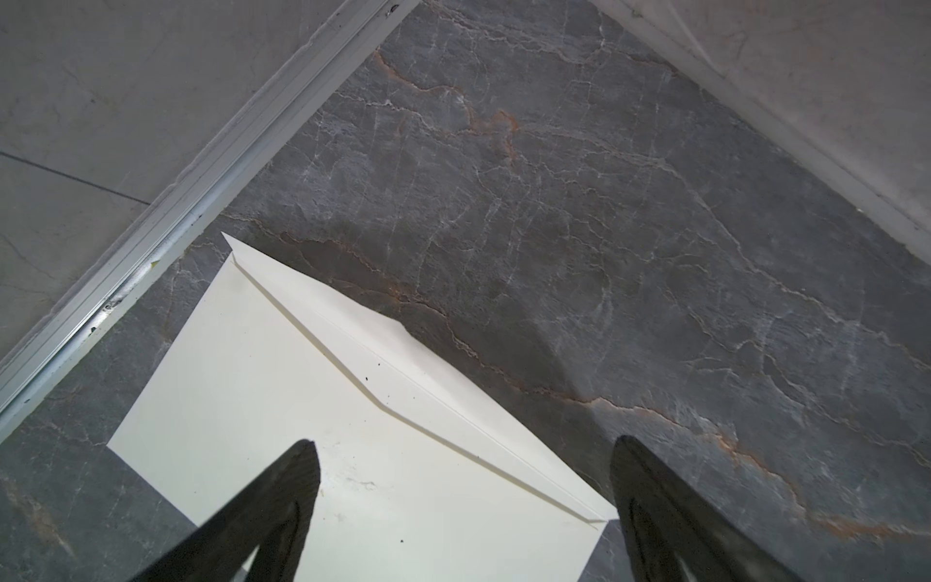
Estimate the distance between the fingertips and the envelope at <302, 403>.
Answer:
Estimated at 4.1 inches.
